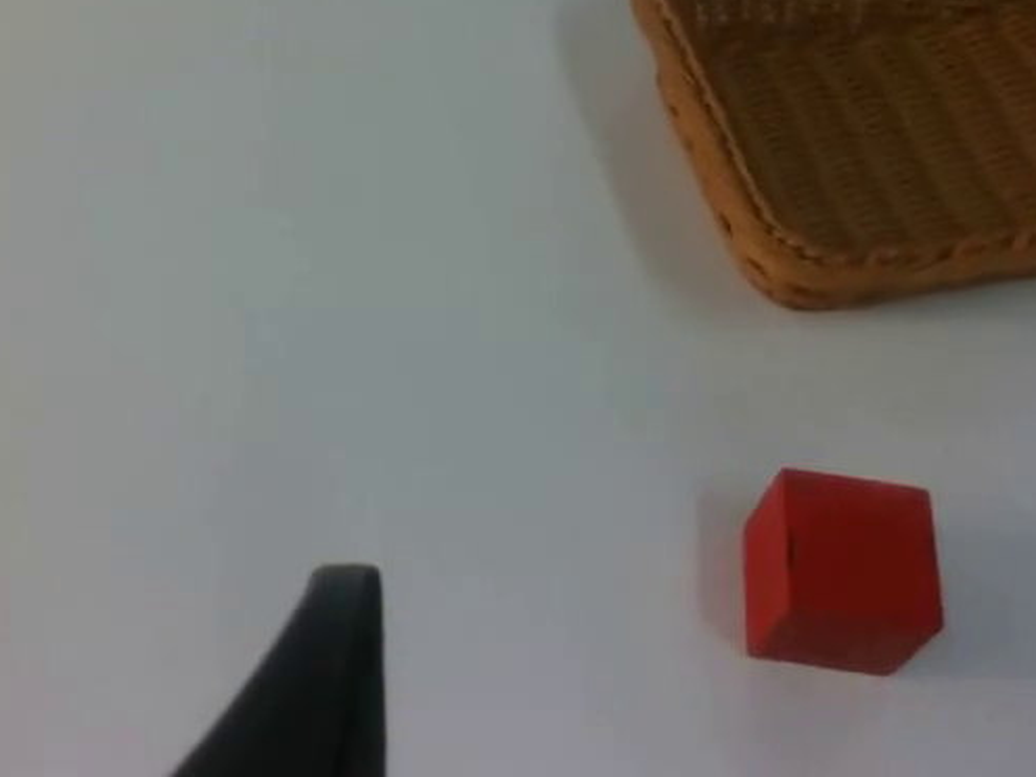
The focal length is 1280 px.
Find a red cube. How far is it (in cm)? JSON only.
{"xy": [842, 572], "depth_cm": 40.7}
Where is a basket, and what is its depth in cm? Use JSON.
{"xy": [685, 120], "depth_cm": 51.3}
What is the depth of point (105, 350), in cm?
48.8
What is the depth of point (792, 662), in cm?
43.7
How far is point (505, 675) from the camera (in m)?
0.428
